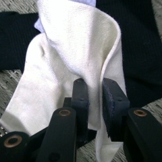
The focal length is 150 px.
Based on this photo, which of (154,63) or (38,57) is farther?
(154,63)

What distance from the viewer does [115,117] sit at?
77 millimetres

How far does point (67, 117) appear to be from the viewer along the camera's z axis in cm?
6.8

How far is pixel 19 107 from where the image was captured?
5.94 inches

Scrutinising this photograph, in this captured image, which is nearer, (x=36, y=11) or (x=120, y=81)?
(x=120, y=81)

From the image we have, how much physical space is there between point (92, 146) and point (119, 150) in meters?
0.035

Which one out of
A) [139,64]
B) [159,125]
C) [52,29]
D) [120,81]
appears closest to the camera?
[159,125]

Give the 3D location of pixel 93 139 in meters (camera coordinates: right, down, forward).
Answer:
(0.016, 0.075, 0.188)

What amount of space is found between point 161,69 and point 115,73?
0.089 metres

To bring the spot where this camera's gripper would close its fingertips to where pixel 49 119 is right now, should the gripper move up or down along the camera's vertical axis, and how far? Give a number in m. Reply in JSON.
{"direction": "down", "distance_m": 0.030}

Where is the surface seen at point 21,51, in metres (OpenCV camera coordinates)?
(-0.074, -0.037, 0.182)

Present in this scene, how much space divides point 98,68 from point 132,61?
0.089m

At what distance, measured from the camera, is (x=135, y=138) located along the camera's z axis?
0.201 feet

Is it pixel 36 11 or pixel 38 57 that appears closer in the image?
pixel 38 57

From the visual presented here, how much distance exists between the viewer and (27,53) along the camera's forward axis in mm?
132

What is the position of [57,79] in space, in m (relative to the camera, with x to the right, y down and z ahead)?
(-0.022, -0.001, 0.132)

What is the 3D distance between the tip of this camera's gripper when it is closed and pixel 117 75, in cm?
2.6

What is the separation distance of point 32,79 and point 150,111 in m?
0.147

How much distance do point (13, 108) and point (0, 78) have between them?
67 mm

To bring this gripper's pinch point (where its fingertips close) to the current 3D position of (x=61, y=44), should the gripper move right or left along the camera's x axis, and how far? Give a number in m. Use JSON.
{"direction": "left", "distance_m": 0.022}

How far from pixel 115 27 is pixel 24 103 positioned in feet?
0.361

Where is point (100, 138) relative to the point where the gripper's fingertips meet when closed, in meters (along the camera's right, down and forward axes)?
(0.008, 0.042, 0.013)

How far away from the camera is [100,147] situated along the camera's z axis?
13.2cm

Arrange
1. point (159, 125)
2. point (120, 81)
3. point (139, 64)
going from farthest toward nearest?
point (139, 64) > point (120, 81) > point (159, 125)

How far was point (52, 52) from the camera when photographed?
12.5 cm

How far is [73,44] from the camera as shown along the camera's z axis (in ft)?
0.324
